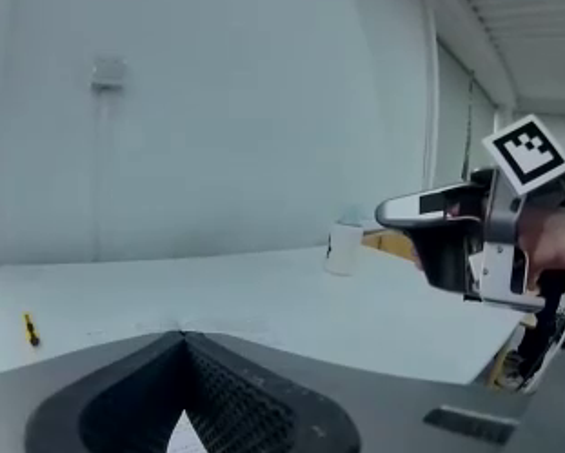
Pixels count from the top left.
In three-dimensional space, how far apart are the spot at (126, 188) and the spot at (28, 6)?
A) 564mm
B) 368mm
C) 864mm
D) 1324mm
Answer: A)
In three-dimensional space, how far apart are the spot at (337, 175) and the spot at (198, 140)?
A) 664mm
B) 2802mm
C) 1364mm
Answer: A)
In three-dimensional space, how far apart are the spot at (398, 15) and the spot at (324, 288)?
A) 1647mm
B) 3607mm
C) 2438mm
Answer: A)
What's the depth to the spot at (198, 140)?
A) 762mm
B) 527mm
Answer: A)
